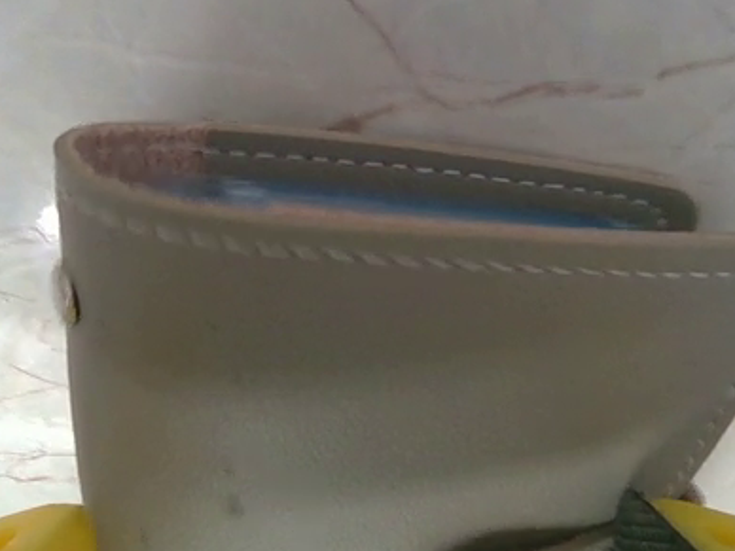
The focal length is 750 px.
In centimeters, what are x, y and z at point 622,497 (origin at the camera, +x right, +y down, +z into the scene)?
(3.1, 2.7, 9.1)

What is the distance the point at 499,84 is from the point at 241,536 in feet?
0.196

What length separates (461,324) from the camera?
0.243 ft

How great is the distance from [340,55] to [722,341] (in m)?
0.053

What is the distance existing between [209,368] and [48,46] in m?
0.047

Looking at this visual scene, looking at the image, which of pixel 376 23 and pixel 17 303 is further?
pixel 17 303

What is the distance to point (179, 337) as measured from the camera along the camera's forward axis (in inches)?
2.83

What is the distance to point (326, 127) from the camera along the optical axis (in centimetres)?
9.0

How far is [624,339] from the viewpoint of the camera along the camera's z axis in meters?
0.078

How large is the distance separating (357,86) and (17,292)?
0.061 meters

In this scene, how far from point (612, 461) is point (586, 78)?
0.044 meters

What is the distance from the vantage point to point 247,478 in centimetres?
8.0

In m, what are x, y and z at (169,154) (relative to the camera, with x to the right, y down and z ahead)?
(-0.023, -0.014, 0.085)

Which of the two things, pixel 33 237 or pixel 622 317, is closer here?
pixel 622 317

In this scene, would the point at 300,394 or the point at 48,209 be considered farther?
the point at 48,209

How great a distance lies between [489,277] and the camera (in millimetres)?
72

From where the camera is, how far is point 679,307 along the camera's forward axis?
0.255 ft

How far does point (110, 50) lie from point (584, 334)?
6.4cm

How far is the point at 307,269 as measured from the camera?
0.225 ft

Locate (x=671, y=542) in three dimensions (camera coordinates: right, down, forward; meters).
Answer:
(0.032, 0.028, 0.079)

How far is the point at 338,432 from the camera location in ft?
0.256
